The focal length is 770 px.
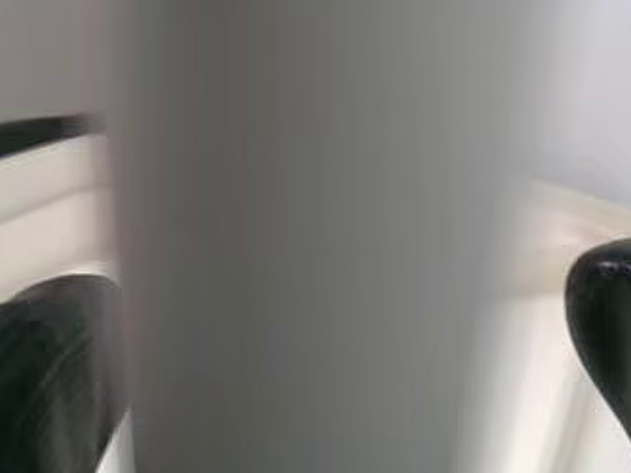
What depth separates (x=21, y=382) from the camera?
2.56 inches

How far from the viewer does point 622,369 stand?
3.35 inches

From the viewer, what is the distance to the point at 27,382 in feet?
0.214

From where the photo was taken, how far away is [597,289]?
0.089 meters

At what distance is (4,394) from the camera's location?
2.48 inches

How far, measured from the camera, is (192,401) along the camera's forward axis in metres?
0.073

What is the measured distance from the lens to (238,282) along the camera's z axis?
0.222ft
